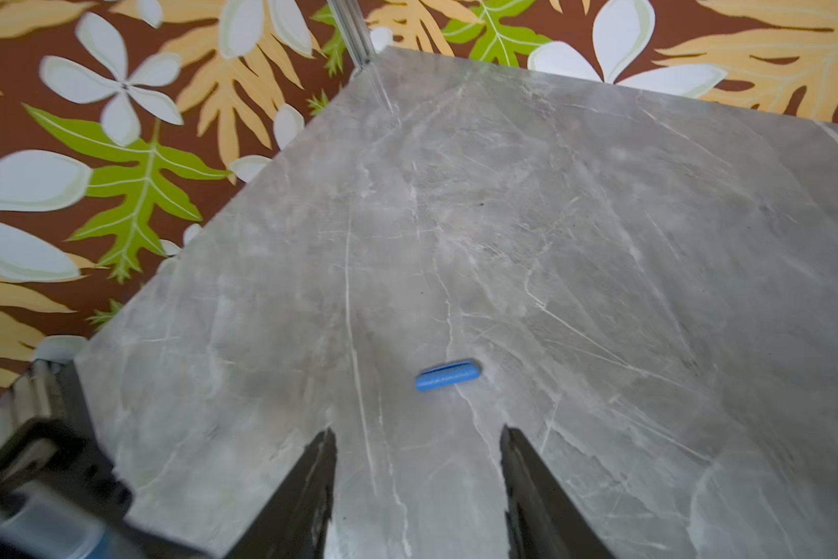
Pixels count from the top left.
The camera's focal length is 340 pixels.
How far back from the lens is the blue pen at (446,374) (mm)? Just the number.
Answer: 306
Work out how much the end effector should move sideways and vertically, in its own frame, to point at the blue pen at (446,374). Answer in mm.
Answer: 32 right and 141 down
